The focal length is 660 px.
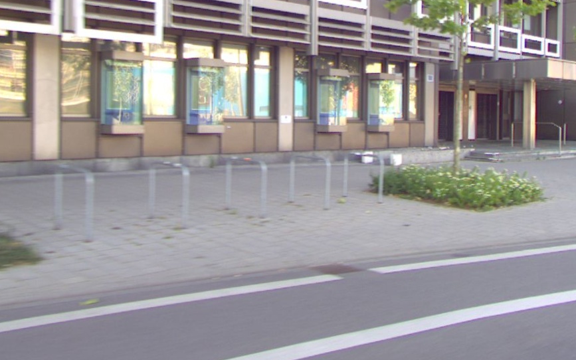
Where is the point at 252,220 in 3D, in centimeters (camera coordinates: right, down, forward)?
(-54, 57, 973)

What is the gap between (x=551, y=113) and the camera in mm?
36337

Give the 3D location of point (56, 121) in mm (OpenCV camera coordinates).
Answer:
(-5194, -1264, 14396)

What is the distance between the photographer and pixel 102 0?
1384cm

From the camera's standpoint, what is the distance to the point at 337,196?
494 inches

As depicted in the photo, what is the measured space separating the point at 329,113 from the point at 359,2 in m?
3.36

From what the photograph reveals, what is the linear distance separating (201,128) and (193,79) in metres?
1.31

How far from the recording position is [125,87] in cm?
1558

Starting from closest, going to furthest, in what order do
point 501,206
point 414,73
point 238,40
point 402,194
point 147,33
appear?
point 501,206, point 402,194, point 147,33, point 238,40, point 414,73

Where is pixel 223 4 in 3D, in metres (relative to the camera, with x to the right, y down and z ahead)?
(-1.63, -4.24, 16.23)

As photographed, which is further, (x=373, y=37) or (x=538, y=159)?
(x=538, y=159)

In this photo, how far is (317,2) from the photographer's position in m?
18.4

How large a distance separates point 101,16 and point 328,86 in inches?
341

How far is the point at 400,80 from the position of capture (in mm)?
25575

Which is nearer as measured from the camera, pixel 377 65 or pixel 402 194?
pixel 402 194

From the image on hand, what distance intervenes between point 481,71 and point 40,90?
58.0ft

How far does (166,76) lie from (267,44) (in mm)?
3894

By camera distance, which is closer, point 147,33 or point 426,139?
point 147,33

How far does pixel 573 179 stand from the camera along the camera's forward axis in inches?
673

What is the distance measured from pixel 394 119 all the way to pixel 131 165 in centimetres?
1045

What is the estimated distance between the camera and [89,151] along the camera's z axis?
1501cm

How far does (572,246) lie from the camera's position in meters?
9.04

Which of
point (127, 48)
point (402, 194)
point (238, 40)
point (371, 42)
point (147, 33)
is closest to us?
point (402, 194)
